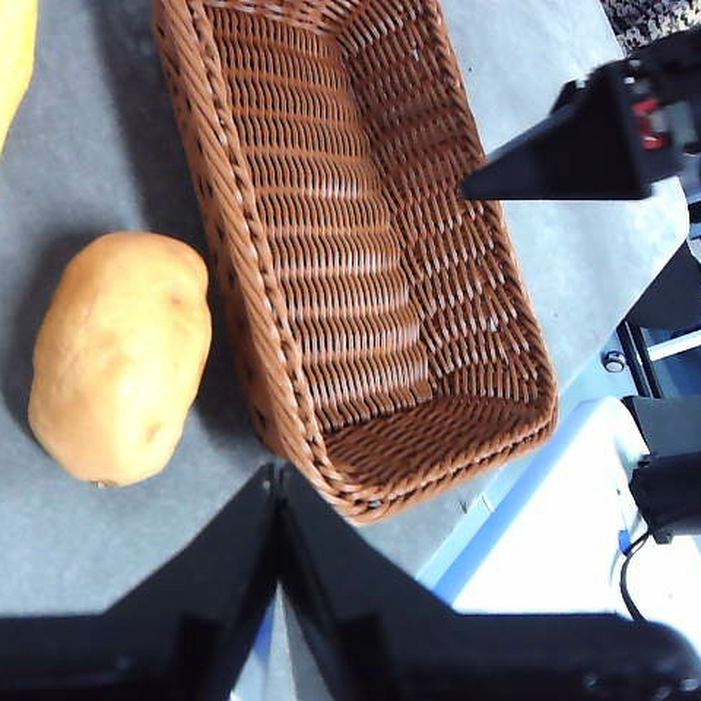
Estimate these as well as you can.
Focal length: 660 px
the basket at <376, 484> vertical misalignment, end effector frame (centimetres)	7 down
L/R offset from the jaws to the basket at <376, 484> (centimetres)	4 to the right
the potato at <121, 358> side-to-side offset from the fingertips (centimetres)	5 to the left
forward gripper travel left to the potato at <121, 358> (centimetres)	9
